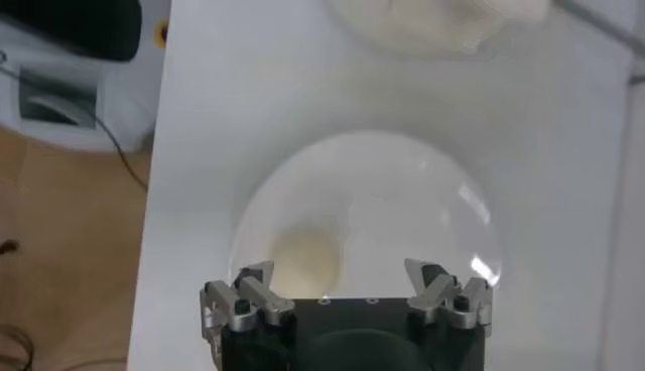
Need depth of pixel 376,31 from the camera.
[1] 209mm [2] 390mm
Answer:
[2] 390mm
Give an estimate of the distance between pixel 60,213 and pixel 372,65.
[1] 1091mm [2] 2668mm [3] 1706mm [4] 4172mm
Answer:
[1] 1091mm
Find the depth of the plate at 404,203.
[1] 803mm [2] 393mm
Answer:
[2] 393mm
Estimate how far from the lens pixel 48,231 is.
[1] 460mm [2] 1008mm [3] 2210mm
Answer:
[2] 1008mm
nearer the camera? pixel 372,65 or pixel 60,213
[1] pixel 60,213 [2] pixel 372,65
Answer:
[2] pixel 372,65
